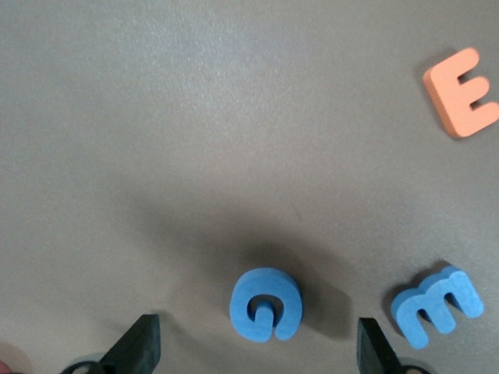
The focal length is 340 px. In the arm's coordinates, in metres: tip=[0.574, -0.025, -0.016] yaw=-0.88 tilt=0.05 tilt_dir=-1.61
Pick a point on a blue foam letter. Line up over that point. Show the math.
Blue foam letter: pixel (266, 280)
Going straight down, the gripper lands at: (259, 333)
Offset right in the image: about 0.004 m
Offset up in the image: about 0.033 m
Image right, in the arm's axes = (cos(yaw), sin(yaw)) = (cos(-0.88), sin(-0.88)) = (0.637, -0.771)
Image up, in the arm's axes = (-sin(yaw), cos(yaw)) = (0.771, 0.637)
Move = offset right * image right + offset up * image up = 0.004 * (0.637, -0.771) + 0.033 * (0.771, 0.637) = (0.028, 0.018) m
Target = tip + move = (0.574, -0.025) + (0.028, 0.018) = (0.602, -0.007) m
Length of the move = sqrt(0.028^2 + 0.018^2) = 0.033 m
Lined up before the move (within 0.02 m)? 0.033 >= 0.02, so no
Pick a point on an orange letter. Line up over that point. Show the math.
Orange letter: pixel (452, 97)
Going straight down, the gripper lands at: (259, 333)
Offset right in the image: about 0.081 m
Offset up in the image: about 0.107 m
Image right, in the arm's axes = (cos(yaw), sin(yaw)) = (cos(-0.88), sin(-0.88)) = (0.637, -0.771)
Image up, in the arm's axes = (-sin(yaw), cos(yaw)) = (0.771, 0.637)
Move = offset right * image right + offset up * image up = 0.081 * (0.637, -0.771) + 0.107 * (0.771, 0.637) = (0.134, 0.006) m
Target = tip + move = (0.574, -0.025) + (0.134, 0.006) = (0.708, -0.019) m
Length of the move = sqrt(0.134^2 + 0.006^2) = 0.134 m
Lined up before the move (within 0.02 m)? 0.134 >= 0.02, so no
